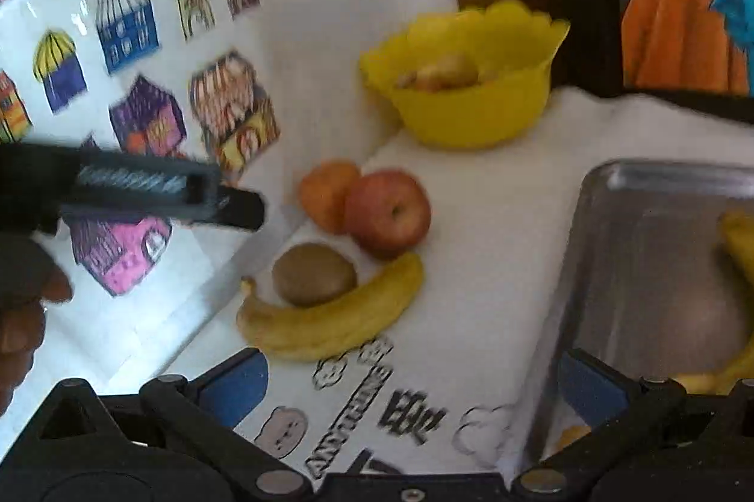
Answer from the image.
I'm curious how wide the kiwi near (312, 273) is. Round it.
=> 6 centimetres
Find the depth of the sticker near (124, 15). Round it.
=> 25 centimetres
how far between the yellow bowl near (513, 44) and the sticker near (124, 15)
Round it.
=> 42 centimetres
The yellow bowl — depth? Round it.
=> 49 centimetres
